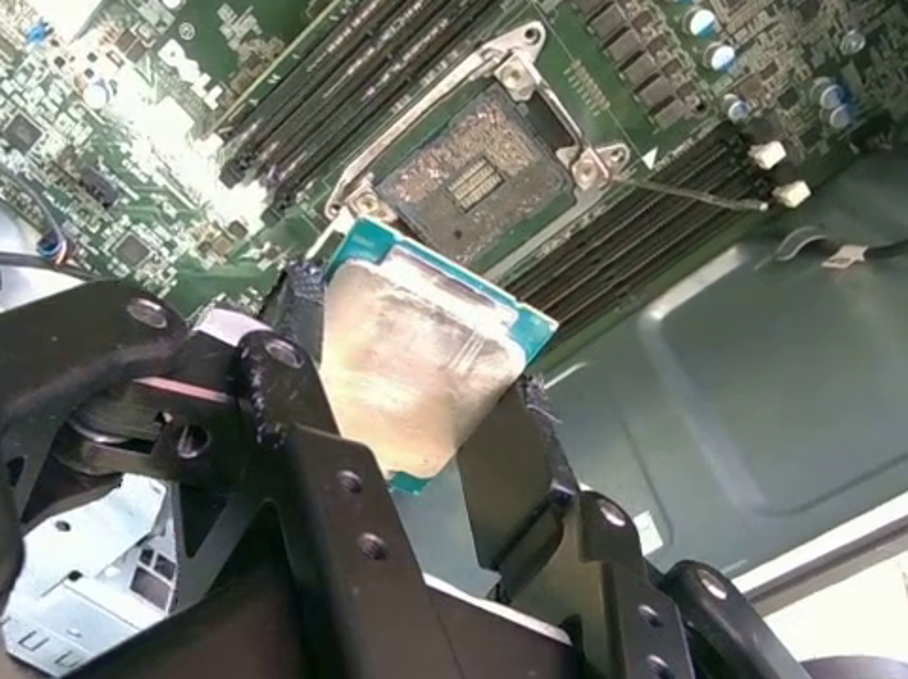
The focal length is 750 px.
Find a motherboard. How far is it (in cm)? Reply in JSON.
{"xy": [533, 114], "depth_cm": 27.2}
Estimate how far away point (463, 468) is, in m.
0.154
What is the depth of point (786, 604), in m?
0.204
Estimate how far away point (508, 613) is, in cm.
9.1
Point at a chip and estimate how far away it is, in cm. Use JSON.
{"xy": [482, 176], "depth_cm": 28.6}
